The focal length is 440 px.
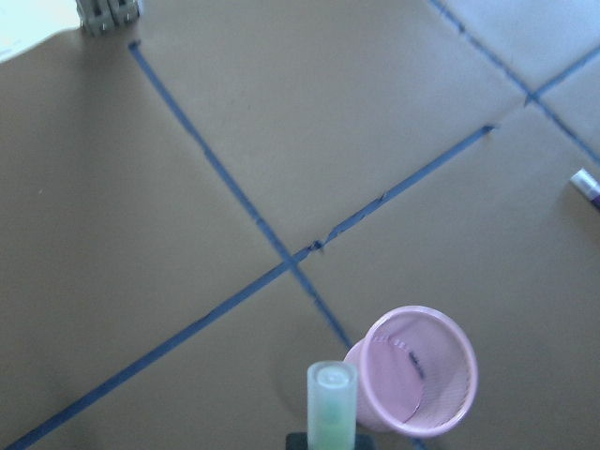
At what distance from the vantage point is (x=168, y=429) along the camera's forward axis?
0.38 m

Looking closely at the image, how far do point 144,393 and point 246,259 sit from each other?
15.4 centimetres

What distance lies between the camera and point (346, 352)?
1.374ft

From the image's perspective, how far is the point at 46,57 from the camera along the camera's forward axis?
0.53m

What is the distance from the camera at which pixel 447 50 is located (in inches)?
23.55

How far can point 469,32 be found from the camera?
2.019 feet

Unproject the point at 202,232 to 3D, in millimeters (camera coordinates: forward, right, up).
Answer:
(456, -103, -5)

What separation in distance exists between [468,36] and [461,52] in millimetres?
34

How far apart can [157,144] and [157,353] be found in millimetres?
231

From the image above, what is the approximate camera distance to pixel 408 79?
570mm

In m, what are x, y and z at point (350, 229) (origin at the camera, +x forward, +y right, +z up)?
(0.473, 0.054, -0.002)

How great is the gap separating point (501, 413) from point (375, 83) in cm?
40.2

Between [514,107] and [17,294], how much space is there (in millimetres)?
610

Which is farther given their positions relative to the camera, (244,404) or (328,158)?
(328,158)

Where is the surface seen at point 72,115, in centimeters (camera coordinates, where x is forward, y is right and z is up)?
(49.8, -26.1, 12.8)

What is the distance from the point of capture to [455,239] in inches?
18.91

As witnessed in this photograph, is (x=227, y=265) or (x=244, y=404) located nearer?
(x=244, y=404)

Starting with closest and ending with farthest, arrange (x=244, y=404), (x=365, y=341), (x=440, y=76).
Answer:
(x=365, y=341) < (x=244, y=404) < (x=440, y=76)

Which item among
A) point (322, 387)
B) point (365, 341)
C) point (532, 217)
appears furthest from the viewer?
point (532, 217)

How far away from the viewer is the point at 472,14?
2.069 ft

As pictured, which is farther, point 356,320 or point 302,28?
point 302,28

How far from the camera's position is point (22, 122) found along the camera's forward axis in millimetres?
489

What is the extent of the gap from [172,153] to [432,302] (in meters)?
0.33
